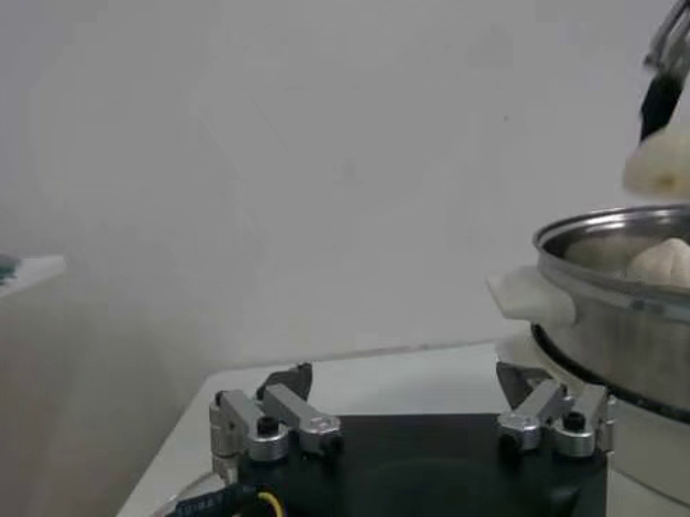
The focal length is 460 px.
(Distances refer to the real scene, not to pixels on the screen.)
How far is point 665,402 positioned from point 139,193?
2.081ft

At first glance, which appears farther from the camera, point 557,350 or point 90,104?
point 90,104

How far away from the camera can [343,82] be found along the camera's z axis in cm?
60.7

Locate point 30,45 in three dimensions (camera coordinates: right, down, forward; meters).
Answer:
(-0.391, -0.265, 0.608)

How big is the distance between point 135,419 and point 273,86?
0.536 meters

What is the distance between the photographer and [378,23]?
587 millimetres

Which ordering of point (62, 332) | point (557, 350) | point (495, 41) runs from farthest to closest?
point (62, 332), point (495, 41), point (557, 350)

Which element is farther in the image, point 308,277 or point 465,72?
point 308,277

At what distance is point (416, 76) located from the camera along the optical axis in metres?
0.601

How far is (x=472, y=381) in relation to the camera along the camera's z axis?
581 mm

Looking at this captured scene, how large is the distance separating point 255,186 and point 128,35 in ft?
0.781

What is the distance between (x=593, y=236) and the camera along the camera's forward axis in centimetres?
41.2

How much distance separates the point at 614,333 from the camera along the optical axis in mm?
251

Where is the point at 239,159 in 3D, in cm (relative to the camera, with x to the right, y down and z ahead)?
(-14.0, -13.3, 63.4)

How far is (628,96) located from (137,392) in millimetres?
827

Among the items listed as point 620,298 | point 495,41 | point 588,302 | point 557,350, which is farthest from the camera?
point 495,41

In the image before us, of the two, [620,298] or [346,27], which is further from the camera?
[346,27]

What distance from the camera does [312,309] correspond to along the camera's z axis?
2.238 feet

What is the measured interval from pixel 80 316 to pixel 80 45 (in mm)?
365

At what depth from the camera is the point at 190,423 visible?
1.865 ft

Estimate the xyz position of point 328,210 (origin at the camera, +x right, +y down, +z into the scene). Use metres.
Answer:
(-0.022, -0.067, 0.647)

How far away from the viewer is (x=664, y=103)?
12.05 inches

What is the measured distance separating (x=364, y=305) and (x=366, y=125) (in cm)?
25.3
